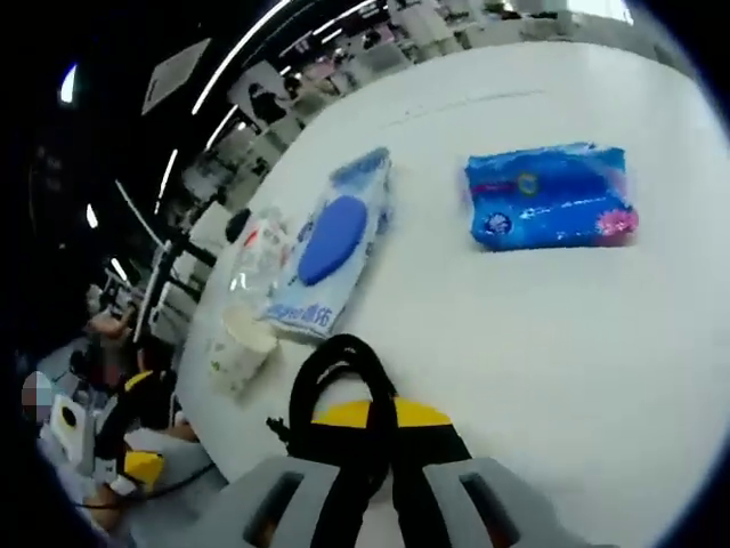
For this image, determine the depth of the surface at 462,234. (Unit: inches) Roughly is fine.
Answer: 7in
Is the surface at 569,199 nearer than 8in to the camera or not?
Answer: Yes
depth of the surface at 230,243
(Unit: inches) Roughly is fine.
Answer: 20in
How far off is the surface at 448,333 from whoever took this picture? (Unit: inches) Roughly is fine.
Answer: 6in
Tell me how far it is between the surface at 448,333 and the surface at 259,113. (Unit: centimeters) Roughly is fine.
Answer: 372cm
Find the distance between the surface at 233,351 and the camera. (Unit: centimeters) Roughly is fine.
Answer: 18cm
